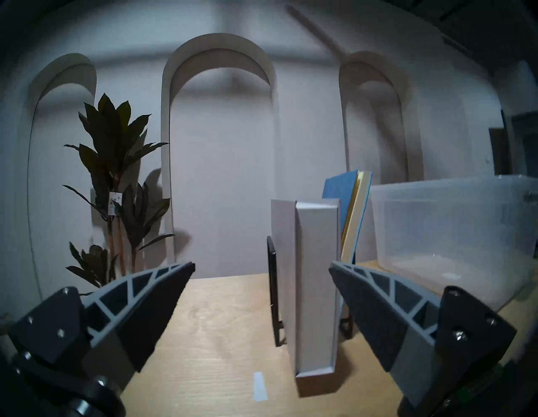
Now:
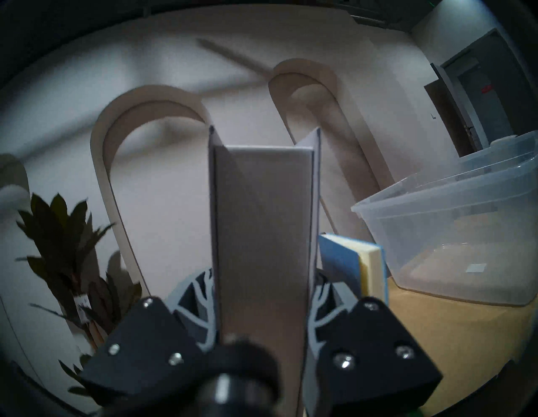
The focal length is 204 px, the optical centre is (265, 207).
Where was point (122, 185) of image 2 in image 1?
[181, 115]
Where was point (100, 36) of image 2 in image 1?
out of view
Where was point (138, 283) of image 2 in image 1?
[168, 200]
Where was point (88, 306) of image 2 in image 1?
[119, 203]
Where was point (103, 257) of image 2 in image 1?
[146, 169]
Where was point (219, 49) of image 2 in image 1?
[305, 21]
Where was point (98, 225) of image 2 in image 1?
[150, 141]
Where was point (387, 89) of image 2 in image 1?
[452, 114]
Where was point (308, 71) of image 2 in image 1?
[382, 68]
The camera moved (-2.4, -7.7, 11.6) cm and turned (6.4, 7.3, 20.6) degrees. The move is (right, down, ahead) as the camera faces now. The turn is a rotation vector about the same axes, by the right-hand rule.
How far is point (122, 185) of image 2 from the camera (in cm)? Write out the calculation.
In image 1: (181, 115)
Lens distortion: too large to triangulate
Depth by eye ≈ 129.3 cm
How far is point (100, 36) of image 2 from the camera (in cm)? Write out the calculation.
In image 1: out of view, so can't triangulate
Depth by eye ≈ 120.4 cm
